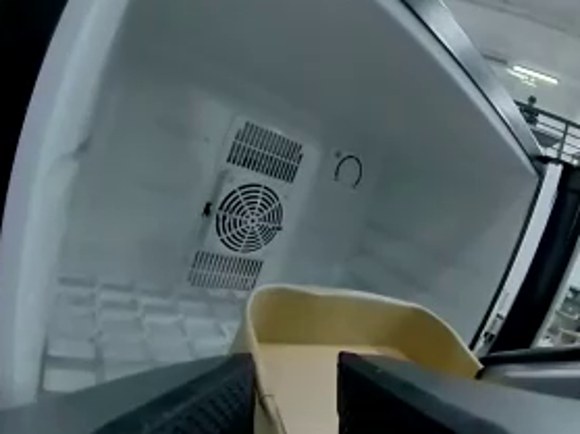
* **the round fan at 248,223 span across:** 75mm
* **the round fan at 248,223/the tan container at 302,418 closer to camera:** the tan container
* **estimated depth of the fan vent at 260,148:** 340mm
